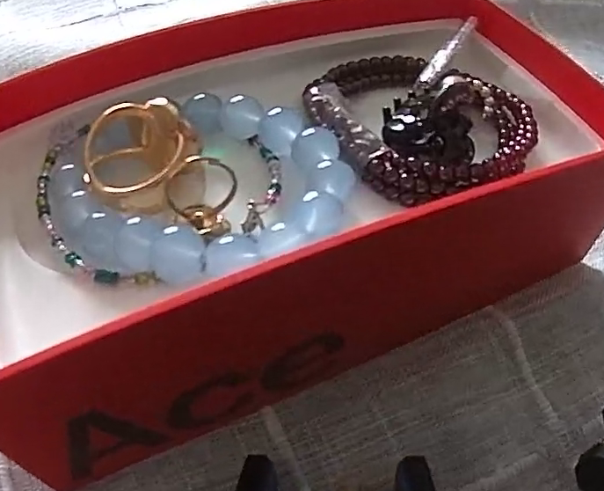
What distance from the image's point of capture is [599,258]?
16.6cm

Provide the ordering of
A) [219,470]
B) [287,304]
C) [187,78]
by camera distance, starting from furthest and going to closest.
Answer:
[187,78], [219,470], [287,304]

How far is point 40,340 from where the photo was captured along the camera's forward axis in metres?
0.100

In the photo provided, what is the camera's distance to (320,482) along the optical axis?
4.66 inches

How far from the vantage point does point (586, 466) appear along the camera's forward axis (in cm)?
10.2

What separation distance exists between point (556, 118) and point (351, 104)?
63mm

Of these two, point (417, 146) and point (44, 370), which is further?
point (417, 146)

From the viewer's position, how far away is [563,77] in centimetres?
15.0

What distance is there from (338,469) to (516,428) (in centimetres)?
4.9

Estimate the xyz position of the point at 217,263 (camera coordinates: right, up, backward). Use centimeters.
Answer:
(-1.7, -0.3, -10.6)

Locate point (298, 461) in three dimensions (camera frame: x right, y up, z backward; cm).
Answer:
(-0.1, -5.1, -12.2)

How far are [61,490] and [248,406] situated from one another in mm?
52

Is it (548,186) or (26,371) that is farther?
(548,186)

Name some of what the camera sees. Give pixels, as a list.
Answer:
- pale blue bead bracelet (198,243)

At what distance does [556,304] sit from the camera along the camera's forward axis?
0.152 metres

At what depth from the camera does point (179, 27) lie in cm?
14.3

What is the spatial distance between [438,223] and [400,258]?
0.010 metres

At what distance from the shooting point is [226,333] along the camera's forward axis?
0.097 m
